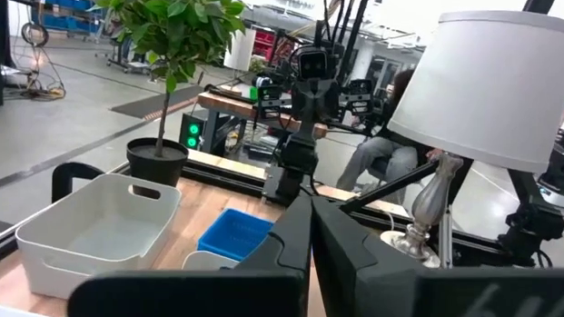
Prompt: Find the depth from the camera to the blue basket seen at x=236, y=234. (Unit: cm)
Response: Depth: 51.6 cm.

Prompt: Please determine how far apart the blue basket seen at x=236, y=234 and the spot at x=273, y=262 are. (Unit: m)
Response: Just about 0.477 m.

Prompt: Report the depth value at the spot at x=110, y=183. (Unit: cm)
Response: The depth is 50.5 cm.

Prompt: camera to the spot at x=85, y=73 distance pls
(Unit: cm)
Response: Somewhere near 458.8 cm.

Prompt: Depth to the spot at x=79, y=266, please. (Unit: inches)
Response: I'd say 13.3 in.

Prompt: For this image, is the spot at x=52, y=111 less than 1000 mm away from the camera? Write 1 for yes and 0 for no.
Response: 0

